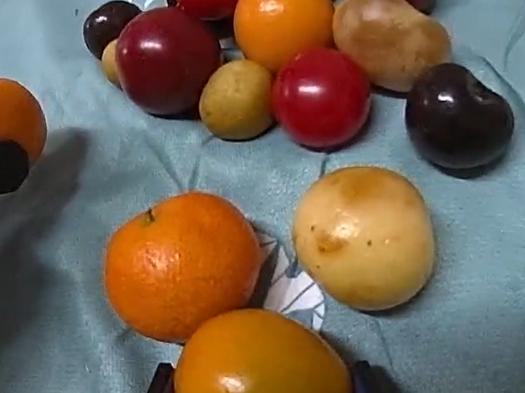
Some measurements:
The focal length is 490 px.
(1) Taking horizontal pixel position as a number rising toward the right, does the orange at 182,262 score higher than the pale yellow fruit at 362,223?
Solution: No.
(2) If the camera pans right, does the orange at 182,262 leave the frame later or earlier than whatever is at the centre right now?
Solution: Earlier.
